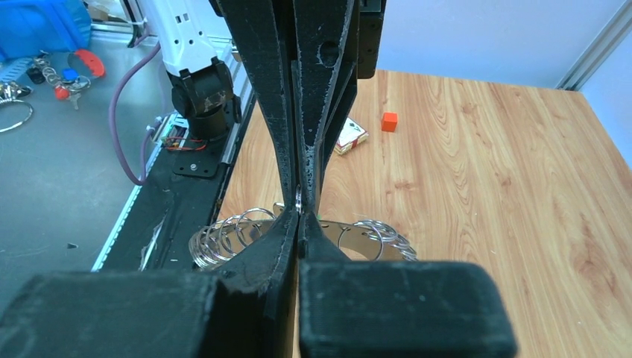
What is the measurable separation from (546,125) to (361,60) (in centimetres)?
66.0

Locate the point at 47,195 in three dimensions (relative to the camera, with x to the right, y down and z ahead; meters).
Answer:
(-0.405, 0.027, 0.482)

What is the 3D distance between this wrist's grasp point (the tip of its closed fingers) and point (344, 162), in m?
0.412

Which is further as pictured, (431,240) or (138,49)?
(138,49)

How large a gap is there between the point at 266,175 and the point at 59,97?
1.453ft

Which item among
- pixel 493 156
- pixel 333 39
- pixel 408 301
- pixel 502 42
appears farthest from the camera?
pixel 502 42

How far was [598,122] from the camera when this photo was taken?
0.656 meters

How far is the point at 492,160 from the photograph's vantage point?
577mm

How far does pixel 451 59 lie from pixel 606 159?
1.193 feet

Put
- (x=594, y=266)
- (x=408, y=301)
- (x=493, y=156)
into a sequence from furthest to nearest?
1. (x=493, y=156)
2. (x=594, y=266)
3. (x=408, y=301)

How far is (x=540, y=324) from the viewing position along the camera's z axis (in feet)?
1.341

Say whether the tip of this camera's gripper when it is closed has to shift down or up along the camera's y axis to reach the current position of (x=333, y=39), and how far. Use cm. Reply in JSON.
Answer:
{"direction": "up", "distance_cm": 6.6}

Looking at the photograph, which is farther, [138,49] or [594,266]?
[138,49]

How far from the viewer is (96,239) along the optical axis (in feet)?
1.455

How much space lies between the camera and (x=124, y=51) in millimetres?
713

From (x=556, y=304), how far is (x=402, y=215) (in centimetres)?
22.9

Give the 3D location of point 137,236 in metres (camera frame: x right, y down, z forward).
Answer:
(-0.247, 0.084, 0.448)

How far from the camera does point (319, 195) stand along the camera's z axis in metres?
0.154

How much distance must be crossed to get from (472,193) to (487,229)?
0.066 metres

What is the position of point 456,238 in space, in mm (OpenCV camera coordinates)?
(215, 92, 478)

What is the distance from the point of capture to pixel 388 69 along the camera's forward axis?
77.9 centimetres

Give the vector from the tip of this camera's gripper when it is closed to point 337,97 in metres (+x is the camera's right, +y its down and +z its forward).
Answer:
(0.018, -0.055, 0.000)

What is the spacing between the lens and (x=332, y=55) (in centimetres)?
11.7

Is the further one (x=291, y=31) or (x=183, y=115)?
(x=183, y=115)

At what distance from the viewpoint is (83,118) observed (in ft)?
1.910

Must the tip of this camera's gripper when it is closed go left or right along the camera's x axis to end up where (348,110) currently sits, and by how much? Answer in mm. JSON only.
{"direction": "right", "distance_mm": 25}

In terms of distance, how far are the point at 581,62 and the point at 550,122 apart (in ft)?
0.664
